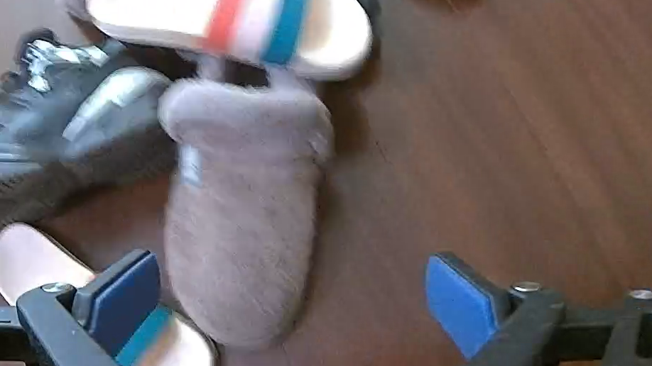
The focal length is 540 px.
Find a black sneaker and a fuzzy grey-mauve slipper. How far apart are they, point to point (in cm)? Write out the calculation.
Black sneaker: at (74, 120), depth ≈ 40.6 cm
Fuzzy grey-mauve slipper: at (251, 149), depth ≈ 37.0 cm
Offset across the image ≈ 15.1 cm
Depth offset = 40.6 - 37.0 = 3.6 cm
Straight-line distance = √(offset across the image² + depth offset²) = √(15.1² + 3.6²) = 15.5 cm
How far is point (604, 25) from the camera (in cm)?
49.2
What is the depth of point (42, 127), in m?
0.404
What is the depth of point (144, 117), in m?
0.410
